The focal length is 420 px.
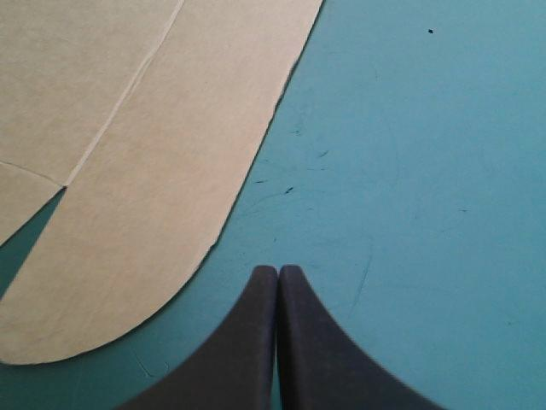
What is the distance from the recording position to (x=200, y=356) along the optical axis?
2.92 inches

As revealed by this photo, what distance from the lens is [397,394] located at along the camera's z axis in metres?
0.063

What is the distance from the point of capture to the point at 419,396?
0.207 ft

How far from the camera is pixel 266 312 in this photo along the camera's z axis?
91 millimetres

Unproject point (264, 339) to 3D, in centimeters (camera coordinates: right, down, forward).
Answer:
(-0.1, 3.0, 8.1)

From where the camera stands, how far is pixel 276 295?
0.099m

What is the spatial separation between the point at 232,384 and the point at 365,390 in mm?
20

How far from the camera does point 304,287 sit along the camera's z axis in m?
0.104

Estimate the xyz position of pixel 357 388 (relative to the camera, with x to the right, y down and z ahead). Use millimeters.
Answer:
(13, 31, 65)

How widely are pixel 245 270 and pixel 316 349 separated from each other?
0.309ft

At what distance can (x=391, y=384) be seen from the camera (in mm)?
66

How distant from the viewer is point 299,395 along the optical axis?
63 millimetres

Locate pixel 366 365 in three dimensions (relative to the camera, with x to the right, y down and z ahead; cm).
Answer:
(1.6, 3.1, 7.3)

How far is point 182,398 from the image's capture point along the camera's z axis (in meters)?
0.060
